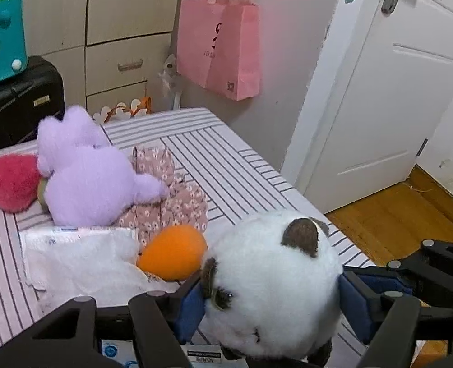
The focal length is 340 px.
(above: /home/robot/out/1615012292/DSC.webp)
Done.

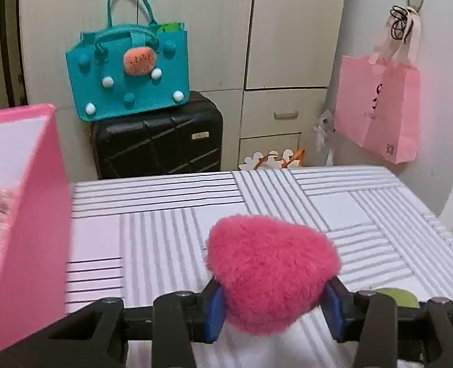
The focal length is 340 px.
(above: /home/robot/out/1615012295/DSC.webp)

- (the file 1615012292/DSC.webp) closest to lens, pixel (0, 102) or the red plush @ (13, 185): red plush @ (13, 185)
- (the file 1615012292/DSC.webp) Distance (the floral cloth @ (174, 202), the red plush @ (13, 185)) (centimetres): 14.8
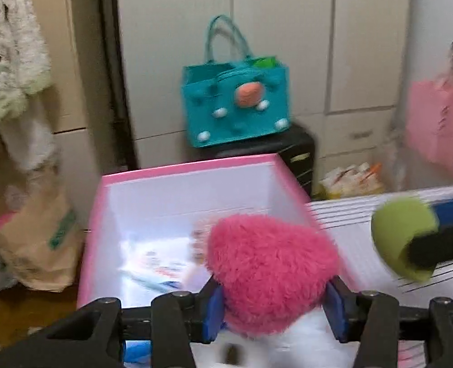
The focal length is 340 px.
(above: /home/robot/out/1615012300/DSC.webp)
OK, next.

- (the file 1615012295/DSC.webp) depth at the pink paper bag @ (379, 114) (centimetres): 85.8
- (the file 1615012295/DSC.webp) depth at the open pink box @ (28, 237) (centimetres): 16.4
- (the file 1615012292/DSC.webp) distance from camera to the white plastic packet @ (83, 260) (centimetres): 18.4
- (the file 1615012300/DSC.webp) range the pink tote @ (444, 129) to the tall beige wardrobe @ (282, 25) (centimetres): 63.1
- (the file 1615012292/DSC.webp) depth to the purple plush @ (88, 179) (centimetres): 23.7
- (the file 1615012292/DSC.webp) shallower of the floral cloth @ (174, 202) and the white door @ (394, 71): floral cloth
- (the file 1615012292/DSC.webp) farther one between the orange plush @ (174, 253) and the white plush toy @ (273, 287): orange plush
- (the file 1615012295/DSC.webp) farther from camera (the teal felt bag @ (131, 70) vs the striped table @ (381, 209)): teal felt bag
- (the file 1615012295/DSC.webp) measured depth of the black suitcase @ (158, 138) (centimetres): 84.6
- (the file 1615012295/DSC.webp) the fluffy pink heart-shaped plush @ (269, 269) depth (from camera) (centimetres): 13.0
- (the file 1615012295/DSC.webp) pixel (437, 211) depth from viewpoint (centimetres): 76.5
